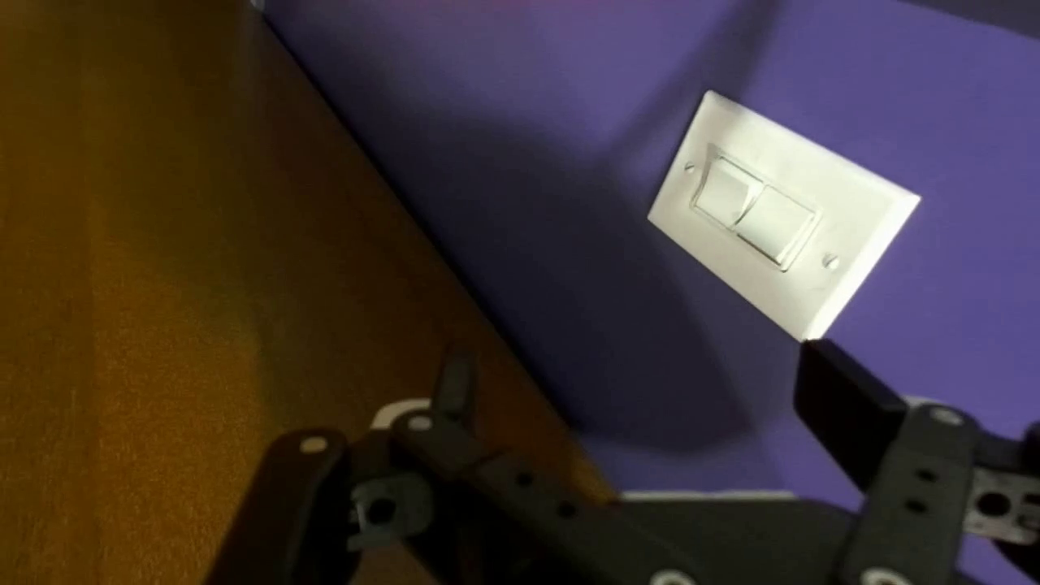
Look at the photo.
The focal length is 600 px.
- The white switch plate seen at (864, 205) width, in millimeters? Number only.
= 79
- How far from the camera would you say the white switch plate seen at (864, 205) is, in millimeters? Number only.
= 255
